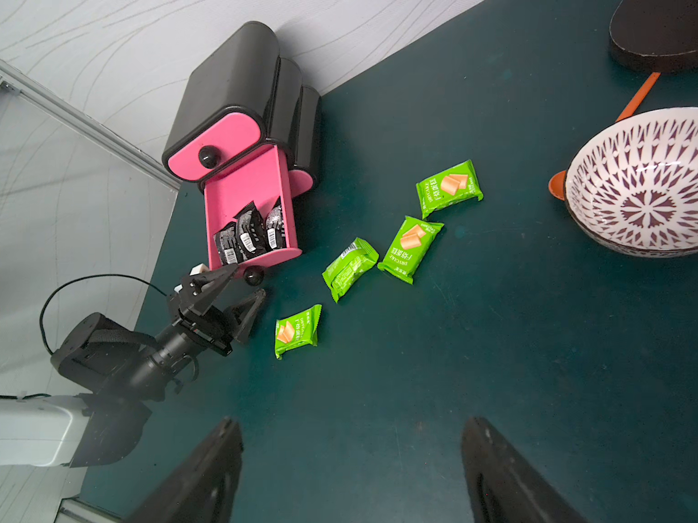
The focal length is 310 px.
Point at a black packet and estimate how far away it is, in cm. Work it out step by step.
Pixel: (249, 218)
Opposite edges: (246, 205), (254, 256)
Apparent size = √((254 - 246)² + (256 - 205)²) = 52 px
Actual size ≈ 7.6 cm
Depth = focal length × actual size / apparent size = 310 × 7.6 / 52 = 45.3 cm
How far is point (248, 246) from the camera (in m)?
0.44
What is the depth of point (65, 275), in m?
0.70
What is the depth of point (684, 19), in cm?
30.3
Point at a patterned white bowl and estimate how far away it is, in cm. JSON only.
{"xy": [667, 188], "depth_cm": 25.5}
